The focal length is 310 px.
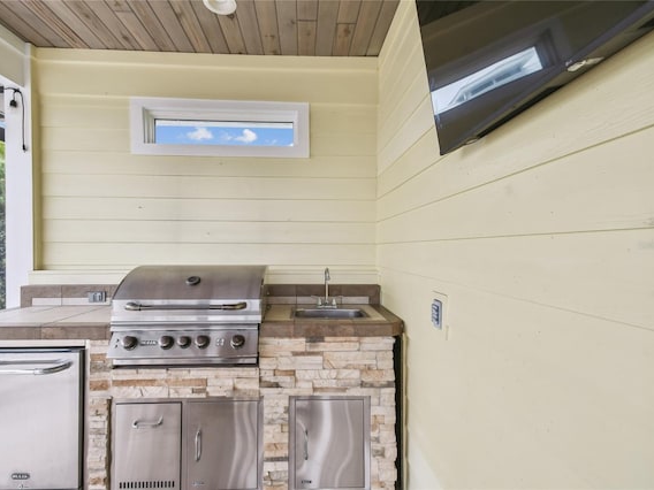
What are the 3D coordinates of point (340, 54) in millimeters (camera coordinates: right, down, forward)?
(90, -1371, 2263)

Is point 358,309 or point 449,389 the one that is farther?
point 358,309

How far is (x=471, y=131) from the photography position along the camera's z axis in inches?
36.5

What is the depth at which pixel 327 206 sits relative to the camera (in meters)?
2.33

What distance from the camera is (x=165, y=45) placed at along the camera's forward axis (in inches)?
83.0

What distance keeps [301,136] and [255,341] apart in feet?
4.82

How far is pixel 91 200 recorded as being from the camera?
216cm

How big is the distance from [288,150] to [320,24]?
31.1 inches

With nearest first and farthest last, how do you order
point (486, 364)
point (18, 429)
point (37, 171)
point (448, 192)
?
1. point (486, 364)
2. point (448, 192)
3. point (18, 429)
4. point (37, 171)

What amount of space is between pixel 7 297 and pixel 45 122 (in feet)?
4.11

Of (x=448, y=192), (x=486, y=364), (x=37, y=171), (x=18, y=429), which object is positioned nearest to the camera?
(x=486, y=364)

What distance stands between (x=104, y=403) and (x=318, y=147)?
202 centimetres

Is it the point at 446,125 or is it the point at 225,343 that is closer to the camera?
the point at 446,125

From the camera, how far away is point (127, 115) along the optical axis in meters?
2.18

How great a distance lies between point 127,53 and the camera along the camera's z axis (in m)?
2.15

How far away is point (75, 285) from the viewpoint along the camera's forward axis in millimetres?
2095

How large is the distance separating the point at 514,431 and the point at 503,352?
0.21 meters

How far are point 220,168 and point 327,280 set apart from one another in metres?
1.12

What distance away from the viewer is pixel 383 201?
2.18 metres

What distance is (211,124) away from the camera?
2283 mm

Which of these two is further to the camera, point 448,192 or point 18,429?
point 18,429

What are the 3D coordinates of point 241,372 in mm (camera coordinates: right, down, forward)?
(-449, 662, 1603)

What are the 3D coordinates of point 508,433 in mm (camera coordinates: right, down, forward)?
(513, 536, 919)
